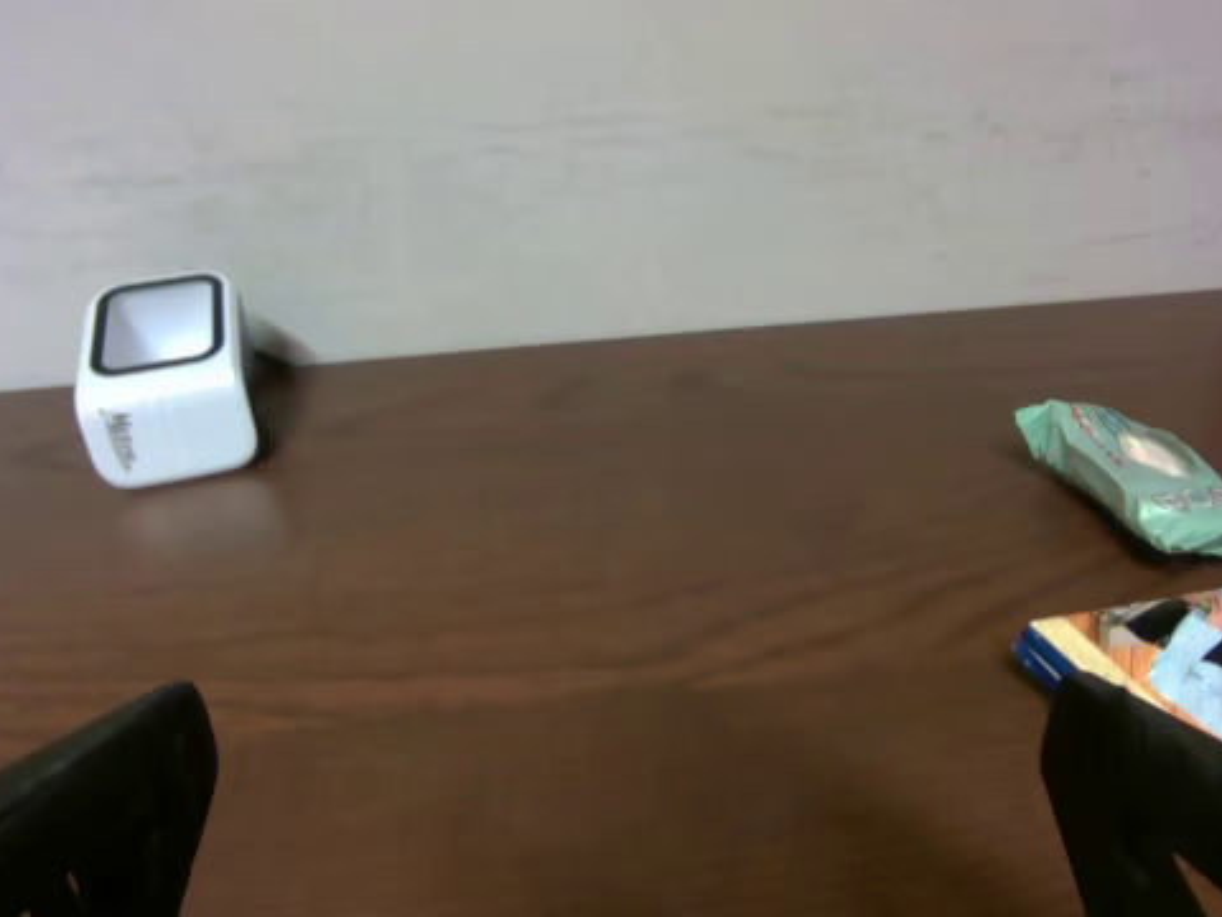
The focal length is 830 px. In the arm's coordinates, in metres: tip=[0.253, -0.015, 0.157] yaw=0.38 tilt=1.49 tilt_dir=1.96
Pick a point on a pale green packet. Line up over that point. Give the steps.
Pale green packet: pixel (1121, 459)
Where the gripper would land: below the picture
Error right in the picture ≈ 0.230 m
Error up in the picture ≈ 0.277 m
Picture right, in the arm's axes = (cos(yaw), sin(yaw)) = (cos(0.38), sin(0.38)) = (0.929, 0.371)
Picture up, in the arm's axes = (-sin(yaw), cos(yaw)) = (-0.371, 0.929)
Move = error right × picture right + error up × picture up = 0.230 × (0.929, 0.371) + 0.277 × (-0.371, 0.929) = (0.111, 0.343) m
Target = tip + move = (0.253, -0.015) + (0.111, 0.343) = (0.364, 0.328) m
Length of the move = √(0.111² + 0.343²) = 0.361 m
Already lined up (within 0.02 m)? 0.361 ≥ 0.02, so no
